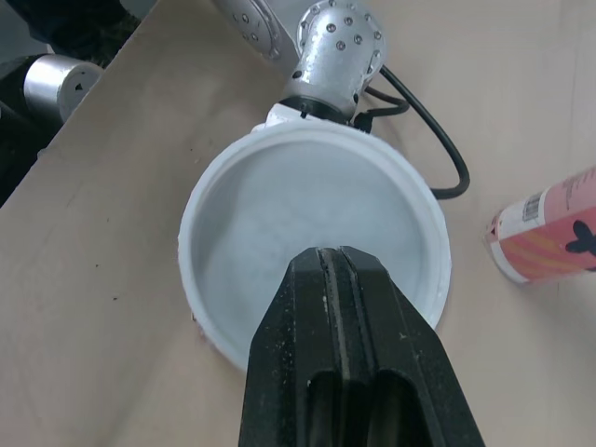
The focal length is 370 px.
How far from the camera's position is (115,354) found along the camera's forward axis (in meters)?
0.20

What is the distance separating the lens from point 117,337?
0.20 m

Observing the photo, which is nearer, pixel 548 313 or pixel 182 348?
pixel 182 348

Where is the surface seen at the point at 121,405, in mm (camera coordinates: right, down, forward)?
(-94, 96, 190)

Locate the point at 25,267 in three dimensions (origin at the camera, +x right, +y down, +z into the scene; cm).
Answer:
(-14.9, 2.3, 19.6)

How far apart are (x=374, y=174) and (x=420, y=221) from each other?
0.062 feet

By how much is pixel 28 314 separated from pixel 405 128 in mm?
281

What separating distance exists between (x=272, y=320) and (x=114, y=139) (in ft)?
0.69

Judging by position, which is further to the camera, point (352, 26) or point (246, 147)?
point (352, 26)

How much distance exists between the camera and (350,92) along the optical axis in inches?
8.38

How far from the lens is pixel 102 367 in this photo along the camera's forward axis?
0.19 metres

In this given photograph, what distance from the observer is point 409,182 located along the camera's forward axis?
4.13 inches

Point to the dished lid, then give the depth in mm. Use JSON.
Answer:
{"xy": [279, 214], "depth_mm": 110}

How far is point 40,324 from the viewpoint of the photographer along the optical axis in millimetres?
190

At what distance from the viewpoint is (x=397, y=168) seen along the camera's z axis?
0.10 meters

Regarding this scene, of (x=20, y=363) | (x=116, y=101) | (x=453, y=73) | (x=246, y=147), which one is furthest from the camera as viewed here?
(x=453, y=73)

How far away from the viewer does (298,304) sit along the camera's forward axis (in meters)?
0.07

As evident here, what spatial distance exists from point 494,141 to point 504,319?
0.15 metres
